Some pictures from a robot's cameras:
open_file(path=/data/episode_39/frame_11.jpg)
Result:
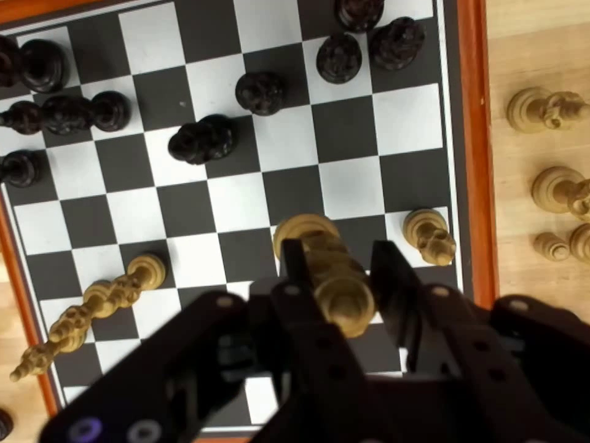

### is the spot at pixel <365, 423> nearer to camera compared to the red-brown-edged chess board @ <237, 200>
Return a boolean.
true

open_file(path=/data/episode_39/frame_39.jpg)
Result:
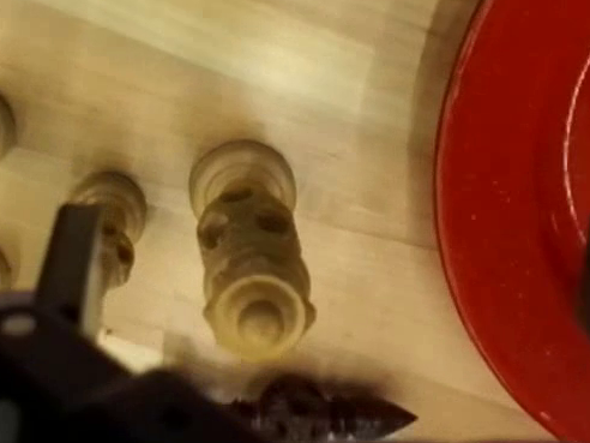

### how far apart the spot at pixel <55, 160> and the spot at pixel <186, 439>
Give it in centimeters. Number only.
22.1

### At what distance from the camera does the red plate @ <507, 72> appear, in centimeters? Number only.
28.1

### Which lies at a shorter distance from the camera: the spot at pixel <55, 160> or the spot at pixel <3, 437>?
spot at pixel <3, 437>

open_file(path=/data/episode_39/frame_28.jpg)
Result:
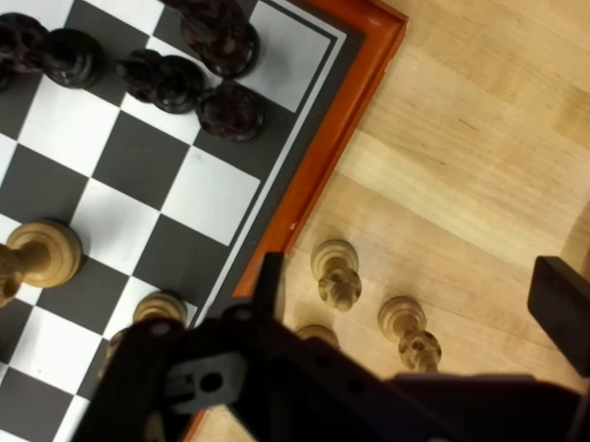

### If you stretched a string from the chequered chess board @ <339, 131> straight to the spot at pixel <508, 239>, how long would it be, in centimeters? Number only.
12.0

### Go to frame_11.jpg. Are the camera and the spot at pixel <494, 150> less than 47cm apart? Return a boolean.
true

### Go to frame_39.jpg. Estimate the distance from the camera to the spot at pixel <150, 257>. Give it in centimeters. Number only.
30.9

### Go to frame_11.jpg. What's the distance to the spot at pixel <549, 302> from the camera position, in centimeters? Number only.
33.2

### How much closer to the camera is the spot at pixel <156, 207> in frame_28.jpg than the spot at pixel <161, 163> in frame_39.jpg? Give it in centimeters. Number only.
5.5

